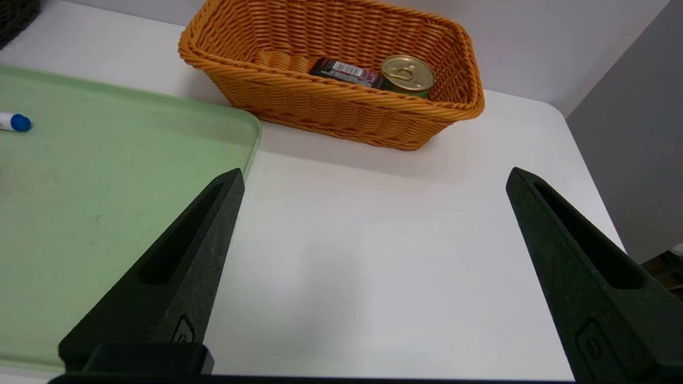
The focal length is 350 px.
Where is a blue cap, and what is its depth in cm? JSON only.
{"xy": [20, 121], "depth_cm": 31.5}
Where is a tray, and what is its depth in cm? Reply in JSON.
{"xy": [124, 148], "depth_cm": 33.3}
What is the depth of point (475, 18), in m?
0.44
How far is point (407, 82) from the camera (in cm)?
40.1
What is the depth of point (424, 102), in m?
0.32
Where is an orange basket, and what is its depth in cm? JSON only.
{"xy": [254, 41], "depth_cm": 44.2}
